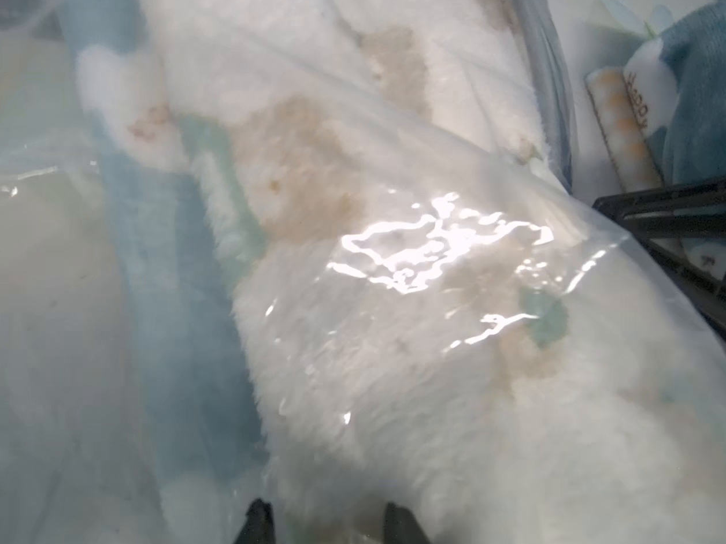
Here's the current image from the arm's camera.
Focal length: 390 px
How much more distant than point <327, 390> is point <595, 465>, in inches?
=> 0.9
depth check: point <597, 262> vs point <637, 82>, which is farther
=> point <637, 82>
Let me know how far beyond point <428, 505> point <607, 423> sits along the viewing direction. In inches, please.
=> 1.3
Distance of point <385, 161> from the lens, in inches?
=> 4.3
